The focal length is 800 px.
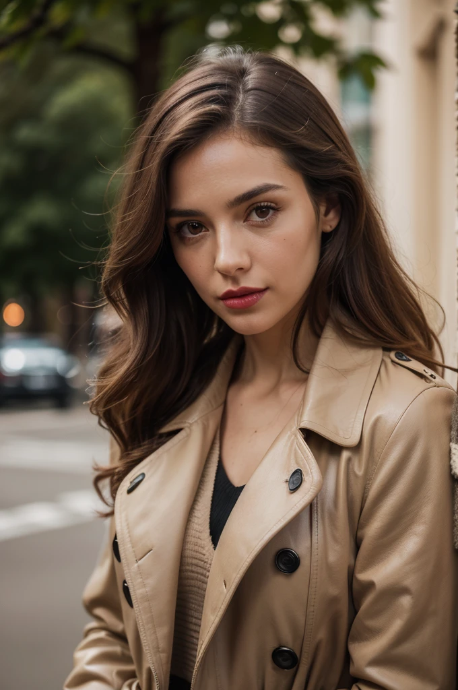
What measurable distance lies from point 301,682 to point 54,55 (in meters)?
6.07

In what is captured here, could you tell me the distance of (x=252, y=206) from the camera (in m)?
1.91

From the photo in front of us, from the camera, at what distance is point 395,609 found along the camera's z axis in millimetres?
1668

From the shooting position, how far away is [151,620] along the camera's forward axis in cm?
196

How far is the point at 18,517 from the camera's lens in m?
8.45

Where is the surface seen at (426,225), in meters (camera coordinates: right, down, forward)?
(1.93, -1.17, 7.82)

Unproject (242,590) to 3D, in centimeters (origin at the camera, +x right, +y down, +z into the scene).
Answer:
(3, 57, 187)

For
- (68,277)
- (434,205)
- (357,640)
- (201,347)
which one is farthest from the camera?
(68,277)

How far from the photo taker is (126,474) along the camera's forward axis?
235 cm

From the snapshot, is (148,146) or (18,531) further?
(18,531)

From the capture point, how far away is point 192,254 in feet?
6.68

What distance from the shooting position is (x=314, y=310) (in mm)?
2111

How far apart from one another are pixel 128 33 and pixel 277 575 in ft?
35.1

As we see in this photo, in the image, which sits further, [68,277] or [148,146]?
[68,277]

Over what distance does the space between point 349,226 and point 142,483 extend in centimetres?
89

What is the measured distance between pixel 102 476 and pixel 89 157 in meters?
23.7

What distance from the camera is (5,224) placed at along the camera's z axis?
24.9 metres

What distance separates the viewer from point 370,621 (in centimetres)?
170

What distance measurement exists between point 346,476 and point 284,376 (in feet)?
1.61

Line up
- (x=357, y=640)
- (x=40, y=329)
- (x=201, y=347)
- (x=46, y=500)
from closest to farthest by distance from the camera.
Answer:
(x=357, y=640)
(x=201, y=347)
(x=46, y=500)
(x=40, y=329)

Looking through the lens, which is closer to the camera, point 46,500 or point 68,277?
point 46,500

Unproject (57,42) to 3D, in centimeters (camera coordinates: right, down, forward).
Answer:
(-106, -187, 496)

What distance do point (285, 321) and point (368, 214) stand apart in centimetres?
36
